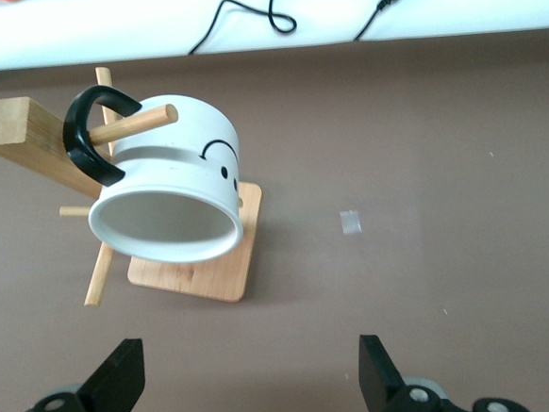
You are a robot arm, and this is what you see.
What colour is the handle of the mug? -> The mug's handle is black.
Compared to the cup at <174, 179>, how much farther from the lens is pixel <215, 220>? -> 2.3 inches.
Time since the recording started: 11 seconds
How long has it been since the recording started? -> 11 seconds
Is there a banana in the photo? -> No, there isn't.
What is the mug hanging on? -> A peg of the wooden rack
